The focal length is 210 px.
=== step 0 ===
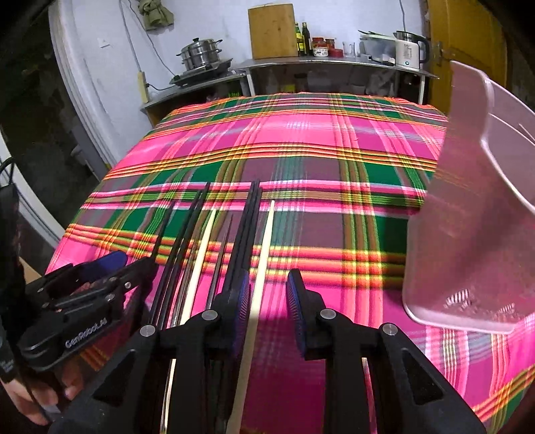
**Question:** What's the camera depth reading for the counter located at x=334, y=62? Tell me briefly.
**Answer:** Around 75.3 cm.

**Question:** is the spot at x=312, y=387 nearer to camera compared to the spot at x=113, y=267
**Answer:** yes

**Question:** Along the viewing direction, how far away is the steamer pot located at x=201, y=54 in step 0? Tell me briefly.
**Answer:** Close to 87.8 cm.

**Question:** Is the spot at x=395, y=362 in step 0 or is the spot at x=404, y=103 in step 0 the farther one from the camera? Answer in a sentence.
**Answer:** The spot at x=404, y=103 in step 0 lies farther out.

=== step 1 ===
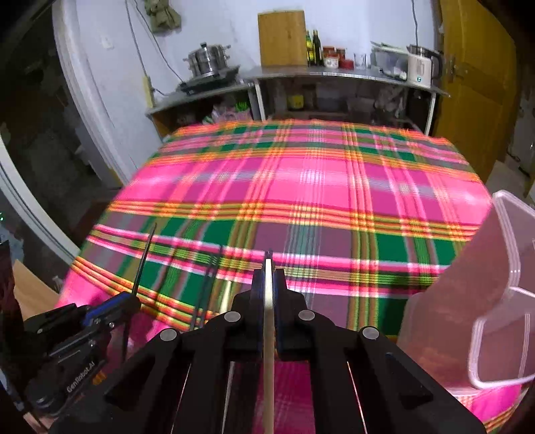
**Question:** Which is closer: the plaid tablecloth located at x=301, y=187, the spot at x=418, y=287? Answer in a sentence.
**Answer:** The spot at x=418, y=287 is closest.

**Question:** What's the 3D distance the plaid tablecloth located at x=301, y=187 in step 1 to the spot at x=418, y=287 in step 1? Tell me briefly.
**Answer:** Around 18.9 cm.

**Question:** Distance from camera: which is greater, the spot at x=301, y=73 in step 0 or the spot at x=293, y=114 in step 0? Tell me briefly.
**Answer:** Probably the spot at x=301, y=73 in step 0.

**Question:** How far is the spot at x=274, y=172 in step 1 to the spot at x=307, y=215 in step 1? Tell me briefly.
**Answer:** About 9.6 cm.

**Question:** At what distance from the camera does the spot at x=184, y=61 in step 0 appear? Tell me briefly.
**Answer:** 91.9 cm, roughly.

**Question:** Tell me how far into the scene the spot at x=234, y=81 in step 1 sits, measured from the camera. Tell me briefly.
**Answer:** About 94.3 cm from the camera.

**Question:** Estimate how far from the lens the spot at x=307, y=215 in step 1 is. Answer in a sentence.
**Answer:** The spot at x=307, y=215 in step 1 sits about 23.6 cm away.

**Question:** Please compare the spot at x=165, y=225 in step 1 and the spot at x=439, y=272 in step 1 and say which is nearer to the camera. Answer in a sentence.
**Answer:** The spot at x=439, y=272 in step 1 is closer to the camera.

